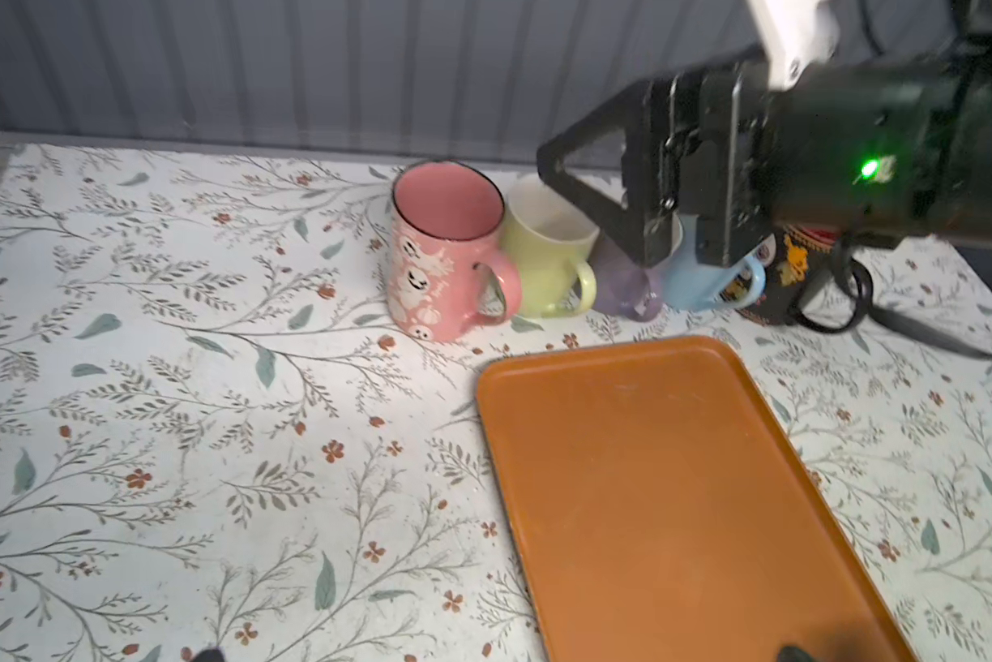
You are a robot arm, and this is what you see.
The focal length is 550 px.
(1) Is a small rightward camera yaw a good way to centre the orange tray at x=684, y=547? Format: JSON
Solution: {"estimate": "yes"}
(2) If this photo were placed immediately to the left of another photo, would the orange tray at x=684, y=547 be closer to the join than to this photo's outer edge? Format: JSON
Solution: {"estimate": "yes"}
